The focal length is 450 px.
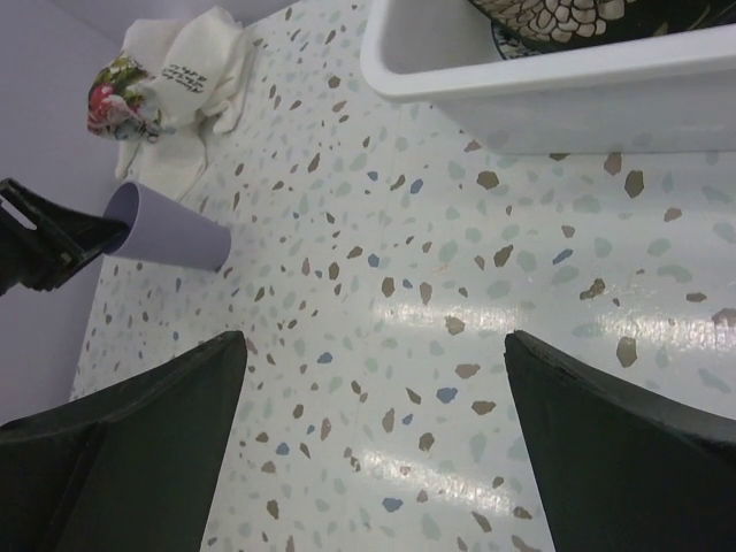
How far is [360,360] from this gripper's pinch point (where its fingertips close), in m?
0.28

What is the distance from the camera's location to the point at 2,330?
69.3 centimetres

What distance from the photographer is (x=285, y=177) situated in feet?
1.78

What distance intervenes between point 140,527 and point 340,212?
0.41 m

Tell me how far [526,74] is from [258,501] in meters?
0.45

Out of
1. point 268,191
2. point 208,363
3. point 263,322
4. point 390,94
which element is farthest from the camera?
point 268,191

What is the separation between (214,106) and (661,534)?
0.69 metres

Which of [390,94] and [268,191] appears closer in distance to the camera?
[390,94]

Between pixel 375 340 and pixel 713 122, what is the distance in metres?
0.29

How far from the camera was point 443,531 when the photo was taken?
1.126 ft

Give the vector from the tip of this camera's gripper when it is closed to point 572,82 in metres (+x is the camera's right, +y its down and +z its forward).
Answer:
(0.094, -0.113, 0.064)

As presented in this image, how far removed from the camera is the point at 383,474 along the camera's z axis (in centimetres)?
38.3

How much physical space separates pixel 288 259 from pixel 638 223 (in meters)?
0.34

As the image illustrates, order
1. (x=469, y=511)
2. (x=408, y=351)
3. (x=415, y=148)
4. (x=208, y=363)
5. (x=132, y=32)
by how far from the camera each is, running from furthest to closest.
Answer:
1. (x=132, y=32)
2. (x=415, y=148)
3. (x=408, y=351)
4. (x=469, y=511)
5. (x=208, y=363)

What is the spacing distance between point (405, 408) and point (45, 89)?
0.80 meters

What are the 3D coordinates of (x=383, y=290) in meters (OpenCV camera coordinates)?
(0.006, 0.007, 0.424)

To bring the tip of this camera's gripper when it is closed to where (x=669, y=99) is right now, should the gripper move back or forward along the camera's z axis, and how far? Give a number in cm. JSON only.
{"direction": "forward", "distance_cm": 8.0}

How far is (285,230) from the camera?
521 mm

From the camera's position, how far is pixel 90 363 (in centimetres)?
72.6

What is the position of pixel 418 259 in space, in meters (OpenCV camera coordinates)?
(0.037, -0.021, 0.410)

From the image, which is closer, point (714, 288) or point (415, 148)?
point (714, 288)

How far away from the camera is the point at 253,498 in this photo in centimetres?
46.1

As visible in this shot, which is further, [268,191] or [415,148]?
[268,191]

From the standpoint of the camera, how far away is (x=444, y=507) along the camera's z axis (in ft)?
1.14

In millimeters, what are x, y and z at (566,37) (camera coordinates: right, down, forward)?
(130, -169, 308)

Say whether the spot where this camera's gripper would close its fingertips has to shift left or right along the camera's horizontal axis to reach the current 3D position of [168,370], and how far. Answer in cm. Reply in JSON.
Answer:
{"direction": "left", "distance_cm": 4.7}

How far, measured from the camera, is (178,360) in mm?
111
